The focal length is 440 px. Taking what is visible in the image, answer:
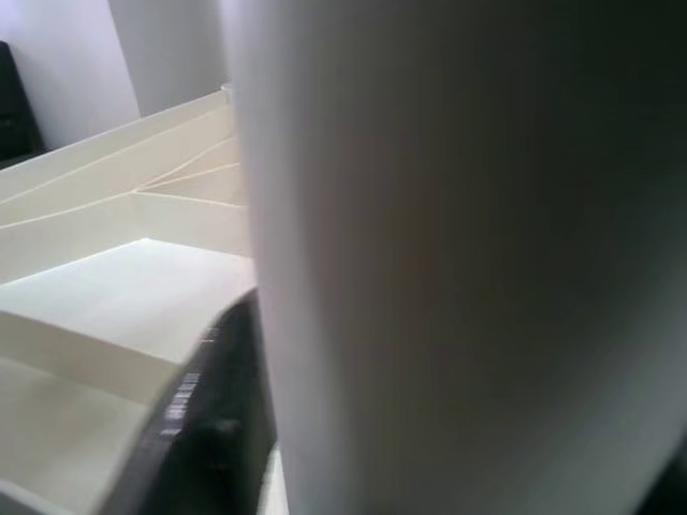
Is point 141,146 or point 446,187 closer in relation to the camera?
point 446,187

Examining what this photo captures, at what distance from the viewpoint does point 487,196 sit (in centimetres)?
4.2

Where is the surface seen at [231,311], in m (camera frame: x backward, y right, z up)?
(-0.077, -0.020, -0.011)

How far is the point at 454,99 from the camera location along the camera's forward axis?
0.039m

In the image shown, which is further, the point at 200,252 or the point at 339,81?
the point at 200,252

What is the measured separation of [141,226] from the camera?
0.296 m

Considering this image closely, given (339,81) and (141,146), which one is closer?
(339,81)

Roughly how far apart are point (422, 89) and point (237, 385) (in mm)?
49

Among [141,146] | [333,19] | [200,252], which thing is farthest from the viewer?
[141,146]

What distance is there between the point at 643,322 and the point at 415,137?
0.035 metres

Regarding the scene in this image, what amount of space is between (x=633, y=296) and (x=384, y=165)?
0.032 meters

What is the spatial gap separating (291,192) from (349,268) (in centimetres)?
1.1

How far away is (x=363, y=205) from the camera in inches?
1.81

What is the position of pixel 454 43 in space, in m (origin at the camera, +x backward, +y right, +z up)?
(-0.036, 0.009, 0.017)

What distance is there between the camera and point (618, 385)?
61mm

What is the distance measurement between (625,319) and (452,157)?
1.16 inches

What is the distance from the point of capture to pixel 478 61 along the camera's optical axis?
3.7cm

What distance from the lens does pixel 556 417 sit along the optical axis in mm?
61

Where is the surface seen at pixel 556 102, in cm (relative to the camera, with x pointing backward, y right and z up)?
(-3.8, 1.9, 1.3)

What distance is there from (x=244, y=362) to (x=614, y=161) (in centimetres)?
5.6

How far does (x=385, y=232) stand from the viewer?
47 millimetres

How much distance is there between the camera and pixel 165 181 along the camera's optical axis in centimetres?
34.3

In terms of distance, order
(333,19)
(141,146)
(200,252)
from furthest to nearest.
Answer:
(141,146) > (200,252) > (333,19)
